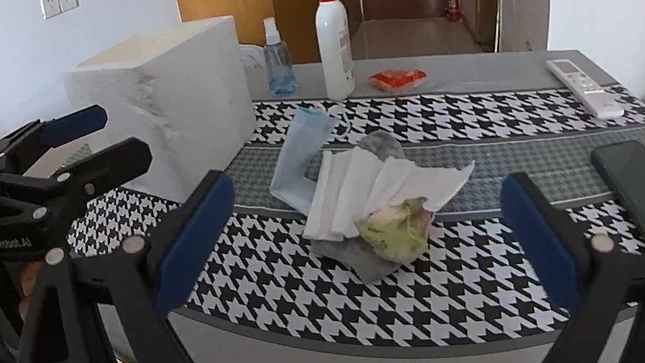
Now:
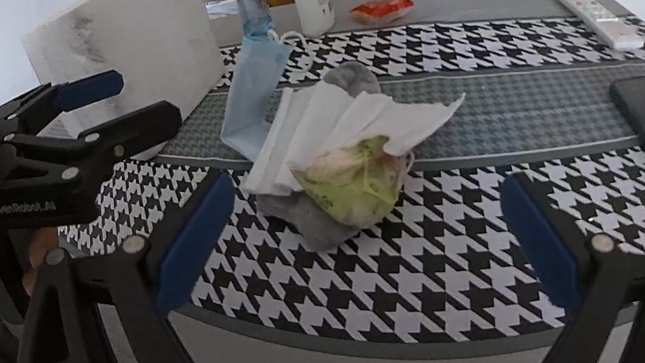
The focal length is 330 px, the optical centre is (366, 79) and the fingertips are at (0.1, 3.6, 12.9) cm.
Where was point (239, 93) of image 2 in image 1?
[289, 155]
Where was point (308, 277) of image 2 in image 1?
[360, 303]
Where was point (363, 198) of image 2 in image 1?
[408, 242]
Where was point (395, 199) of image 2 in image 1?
[426, 243]
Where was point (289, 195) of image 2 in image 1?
[341, 241]
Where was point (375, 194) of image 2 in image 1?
[416, 239]
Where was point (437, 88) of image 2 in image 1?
[450, 154]
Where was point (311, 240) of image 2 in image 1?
[361, 274]
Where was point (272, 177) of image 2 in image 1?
[327, 227]
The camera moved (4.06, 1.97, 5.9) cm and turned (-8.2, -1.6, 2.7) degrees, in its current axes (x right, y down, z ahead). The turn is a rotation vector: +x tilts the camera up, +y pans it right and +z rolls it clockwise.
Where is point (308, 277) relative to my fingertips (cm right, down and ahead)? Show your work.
Same point in image 1: (360, 303)
Lens distortion: too large to triangulate
Depth ≈ 15.9 cm
Right of the camera ≈ -3.3 cm
Down from the camera ≈ 11.1 cm
Offset = (right, down, depth) - fingertips = (-3.3, 11.1, 15.9) - (0.1, 3.6, 12.9) = (-3.4, 7.5, 3.0) cm
Between the fingers? no
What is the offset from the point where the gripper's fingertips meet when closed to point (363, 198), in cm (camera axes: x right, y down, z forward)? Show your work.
Same point in image 1: (408, 242)
Lens distortion: too large to triangulate
Depth ≈ 15.8 cm
Right of the camera ≈ -0.2 cm
Down from the camera ≈ 6.0 cm
Offset = (right, down, depth) - fingertips = (-0.2, 6.0, 15.8) - (0.1, 3.6, 12.9) = (-0.3, 2.4, 2.9) cm
Between the fingers? no
